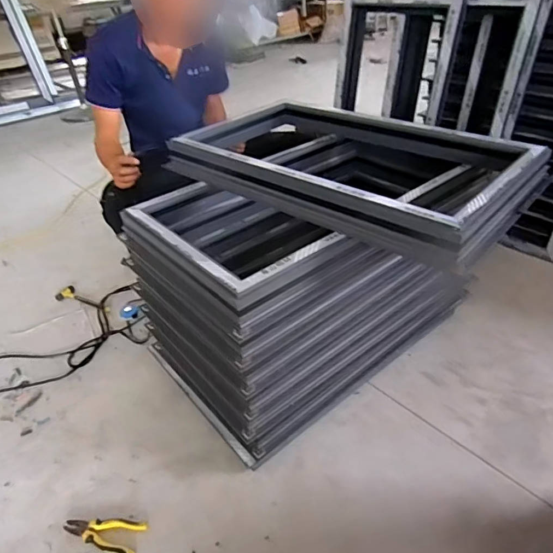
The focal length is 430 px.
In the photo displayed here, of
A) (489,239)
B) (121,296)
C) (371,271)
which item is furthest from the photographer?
(121,296)

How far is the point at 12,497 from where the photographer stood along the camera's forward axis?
110.7 centimetres

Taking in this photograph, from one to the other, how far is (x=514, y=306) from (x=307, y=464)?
868 millimetres

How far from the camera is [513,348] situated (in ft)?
4.296

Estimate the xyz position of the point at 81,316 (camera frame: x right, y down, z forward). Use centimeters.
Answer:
(-72.2, 14.9, 163.1)

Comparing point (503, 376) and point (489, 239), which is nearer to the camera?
point (489, 239)

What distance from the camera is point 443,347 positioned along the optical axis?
52.96 inches

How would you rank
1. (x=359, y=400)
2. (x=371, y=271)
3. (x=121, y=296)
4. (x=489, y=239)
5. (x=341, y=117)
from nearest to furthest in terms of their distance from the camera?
(x=489, y=239) < (x=371, y=271) < (x=359, y=400) < (x=341, y=117) < (x=121, y=296)

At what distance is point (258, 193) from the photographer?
3.500ft

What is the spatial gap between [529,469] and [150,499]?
93.1cm

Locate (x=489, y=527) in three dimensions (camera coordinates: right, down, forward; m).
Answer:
(0.466, 0.550, 0.913)

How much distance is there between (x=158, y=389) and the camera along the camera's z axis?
1.322 m

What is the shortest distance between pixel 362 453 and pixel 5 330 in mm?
1335

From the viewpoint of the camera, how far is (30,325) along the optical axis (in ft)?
5.323

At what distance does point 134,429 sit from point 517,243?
1.598m

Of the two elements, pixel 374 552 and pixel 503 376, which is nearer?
pixel 374 552

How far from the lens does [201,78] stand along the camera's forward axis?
1545mm

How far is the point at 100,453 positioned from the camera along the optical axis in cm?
118.4

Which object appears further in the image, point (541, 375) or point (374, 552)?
point (541, 375)

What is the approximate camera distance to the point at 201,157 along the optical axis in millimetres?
1185

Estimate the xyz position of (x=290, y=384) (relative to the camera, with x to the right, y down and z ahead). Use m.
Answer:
(0.036, 0.263, 1.041)

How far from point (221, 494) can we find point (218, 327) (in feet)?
1.534

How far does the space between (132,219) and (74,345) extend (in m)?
0.698
